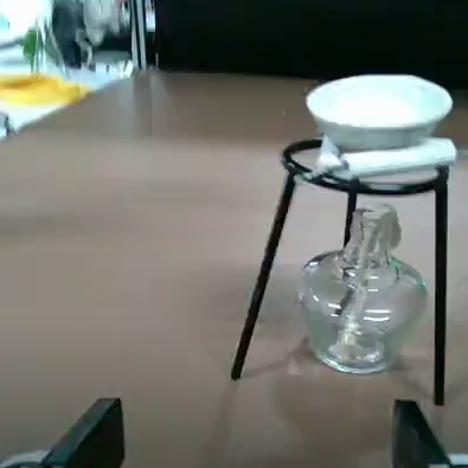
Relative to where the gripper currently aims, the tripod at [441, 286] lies 0.091 m right and 0.023 m up.
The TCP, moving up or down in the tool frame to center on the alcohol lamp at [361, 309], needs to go 0.007 m up.
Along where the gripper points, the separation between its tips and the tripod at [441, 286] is 0.098 m.
